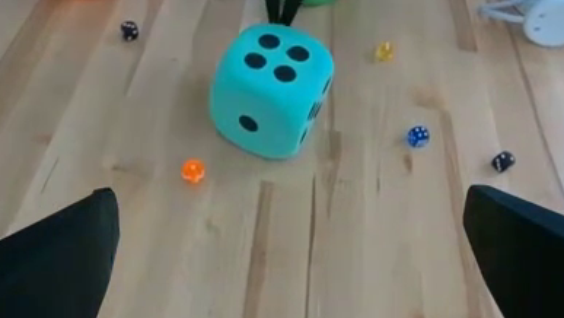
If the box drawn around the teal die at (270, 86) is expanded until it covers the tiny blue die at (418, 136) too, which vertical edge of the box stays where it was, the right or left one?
Left.

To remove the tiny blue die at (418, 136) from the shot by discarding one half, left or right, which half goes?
Right.

